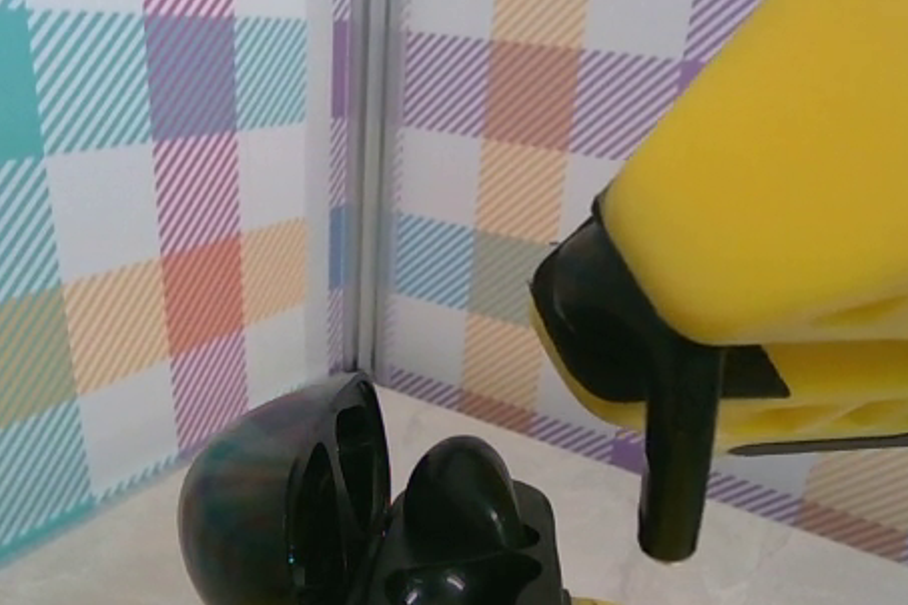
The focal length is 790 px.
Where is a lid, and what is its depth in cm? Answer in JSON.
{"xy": [285, 497], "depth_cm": 7.8}
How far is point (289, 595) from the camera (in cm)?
7.6
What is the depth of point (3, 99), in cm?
47.9
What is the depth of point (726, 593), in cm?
55.2
